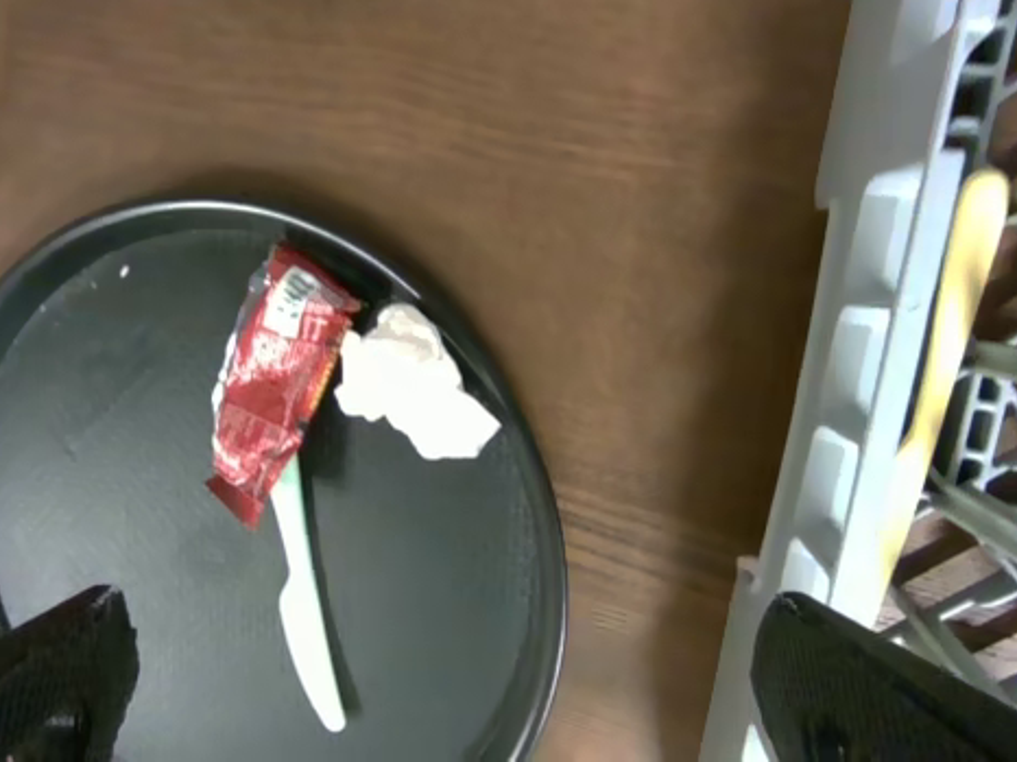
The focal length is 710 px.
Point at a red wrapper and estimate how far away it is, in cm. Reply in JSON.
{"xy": [293, 317], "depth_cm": 32.7}
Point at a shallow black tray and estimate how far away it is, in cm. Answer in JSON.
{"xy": [70, 503], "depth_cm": 39.7}
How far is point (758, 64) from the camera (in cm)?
28.5
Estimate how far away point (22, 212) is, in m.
0.39
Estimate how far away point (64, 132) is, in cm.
37.8
